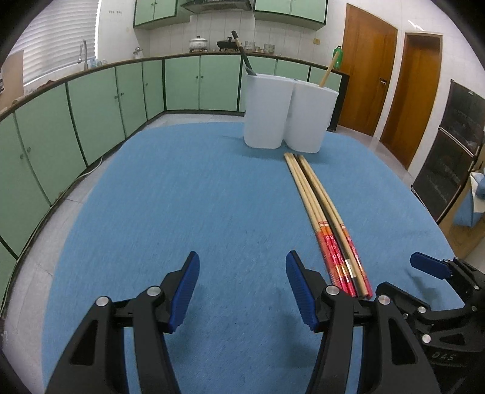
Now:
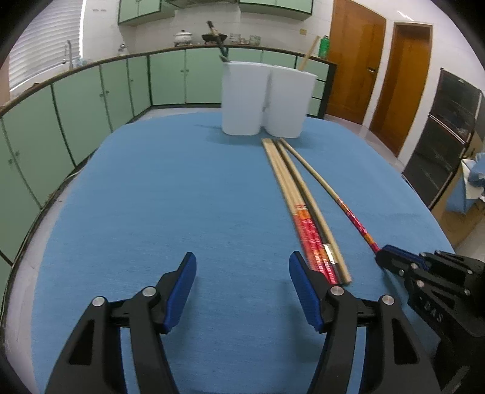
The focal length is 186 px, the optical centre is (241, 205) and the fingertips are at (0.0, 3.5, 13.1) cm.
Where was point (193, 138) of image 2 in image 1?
[215, 149]
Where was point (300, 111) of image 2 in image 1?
[321, 127]
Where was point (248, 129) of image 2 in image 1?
[270, 143]
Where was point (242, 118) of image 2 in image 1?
[265, 131]
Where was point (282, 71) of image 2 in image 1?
[305, 87]
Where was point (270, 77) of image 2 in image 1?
[294, 93]
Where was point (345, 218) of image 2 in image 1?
[362, 235]
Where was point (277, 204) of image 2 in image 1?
[300, 219]
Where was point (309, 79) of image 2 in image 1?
[331, 96]
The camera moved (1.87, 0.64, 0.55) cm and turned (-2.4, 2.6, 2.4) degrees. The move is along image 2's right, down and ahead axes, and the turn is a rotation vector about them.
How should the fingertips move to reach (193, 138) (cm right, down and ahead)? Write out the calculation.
Same point in image 1: (215, 149)
Lens distortion: too large to triangulate
Depth ~ 28.2 cm
Right of the camera ~ -7.9 cm
Down from the camera ~ -11.0 cm
From the fingertips = (right, down, depth) - fingertips = (-7.9, -11.0, 28.2) - (0.0, 3.5, 13.1) = (-7.9, -14.5, 15.1) cm
Between the fingers? no
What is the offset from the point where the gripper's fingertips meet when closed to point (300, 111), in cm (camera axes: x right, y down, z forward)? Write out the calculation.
Same point in image 1: (321, 127)
Lens distortion: too large to triangulate
Depth ~ 26.6 cm
Right of the camera ~ 9.6 cm
Down from the camera ~ -15.4 cm
From the fingertips = (right, down, depth) - fingertips = (9.6, -15.4, 26.6) - (0.0, 3.5, 13.1) = (9.6, -18.9, 13.5) cm
Between the fingers? no
